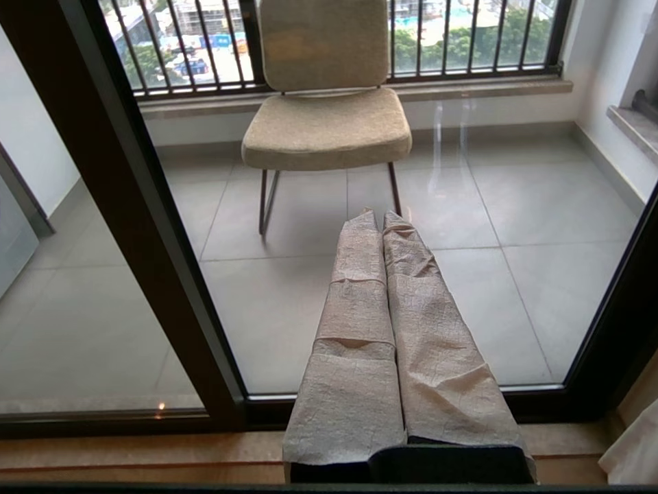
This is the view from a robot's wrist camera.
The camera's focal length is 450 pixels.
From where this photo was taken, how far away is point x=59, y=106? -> about 58.4cm
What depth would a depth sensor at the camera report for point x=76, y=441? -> about 112.7cm
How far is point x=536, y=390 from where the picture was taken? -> about 105.9cm
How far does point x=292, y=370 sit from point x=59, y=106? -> about 83.7cm
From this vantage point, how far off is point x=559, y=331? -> about 110.9cm
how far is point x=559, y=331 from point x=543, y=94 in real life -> about 113.5cm
